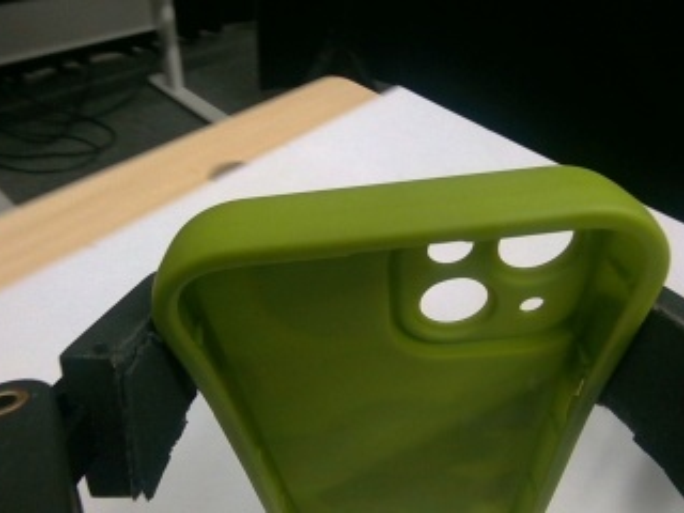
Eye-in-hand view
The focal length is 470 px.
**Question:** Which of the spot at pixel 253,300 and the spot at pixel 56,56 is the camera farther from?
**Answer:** the spot at pixel 56,56

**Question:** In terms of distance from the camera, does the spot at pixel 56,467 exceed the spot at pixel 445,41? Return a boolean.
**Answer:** false

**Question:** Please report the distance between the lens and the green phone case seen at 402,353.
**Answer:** 8.6 cm

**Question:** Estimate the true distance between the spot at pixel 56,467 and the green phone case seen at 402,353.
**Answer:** 5.5 cm

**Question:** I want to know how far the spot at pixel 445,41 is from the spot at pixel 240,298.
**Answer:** 123.4 cm

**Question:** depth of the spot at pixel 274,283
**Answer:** 7.6 cm

